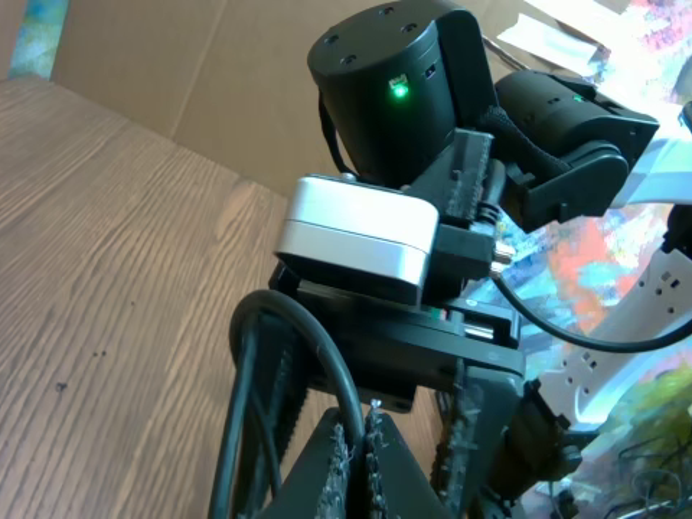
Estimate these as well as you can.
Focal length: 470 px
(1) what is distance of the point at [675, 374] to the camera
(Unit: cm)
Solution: 131.2 centimeters from the camera.
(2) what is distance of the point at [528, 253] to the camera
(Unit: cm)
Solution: 107.2 centimeters from the camera.
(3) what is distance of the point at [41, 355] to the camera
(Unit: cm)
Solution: 41.7 centimeters from the camera.
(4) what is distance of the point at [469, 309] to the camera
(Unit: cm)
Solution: 17.6 centimeters from the camera.
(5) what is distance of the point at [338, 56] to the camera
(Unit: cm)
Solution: 19.2 centimeters from the camera.
